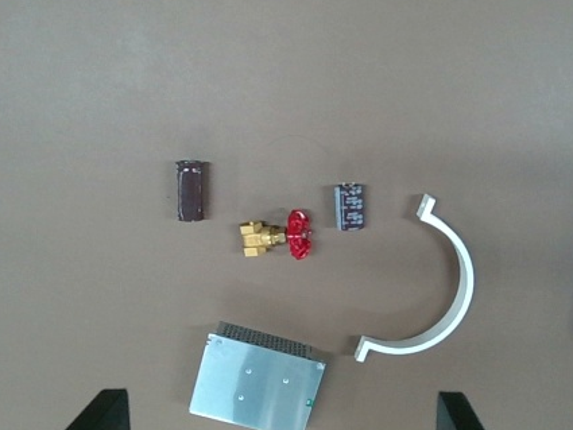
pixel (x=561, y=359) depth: 0.592 m
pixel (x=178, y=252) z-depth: 0.586 m
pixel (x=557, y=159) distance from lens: 0.550 m
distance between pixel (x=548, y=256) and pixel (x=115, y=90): 0.504 m
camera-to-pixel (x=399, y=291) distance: 0.584 m
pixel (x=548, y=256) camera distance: 0.570 m
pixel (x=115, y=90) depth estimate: 0.555 m
